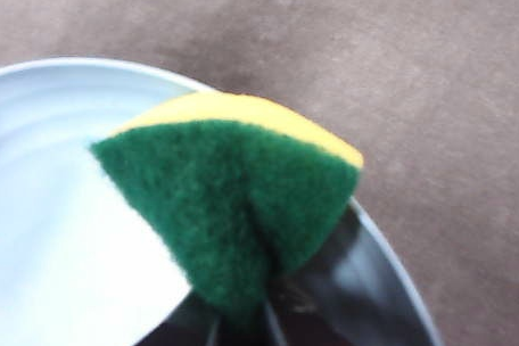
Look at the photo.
> What's the distance to the sponge from the camera position? [centimeters] Tell me briefly.
Roughly 10.8 cm.
> Could a parallel gripper set to 2.1 cm close around the sponge?
no
